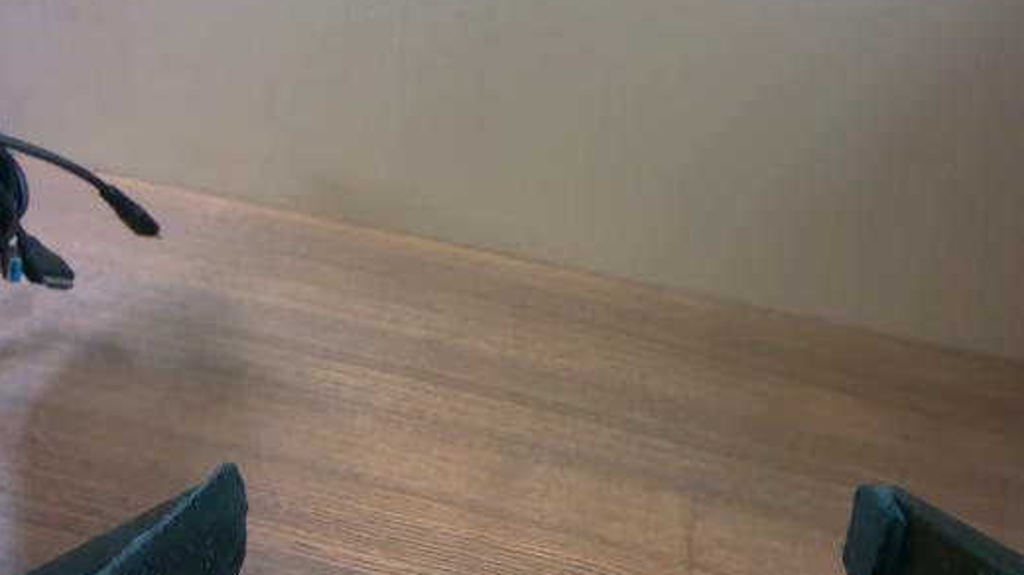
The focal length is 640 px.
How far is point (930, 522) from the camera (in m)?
0.08
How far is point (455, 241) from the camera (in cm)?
64.4
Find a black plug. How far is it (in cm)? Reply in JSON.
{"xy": [48, 270], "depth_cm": 40.1}
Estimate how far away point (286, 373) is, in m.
0.41
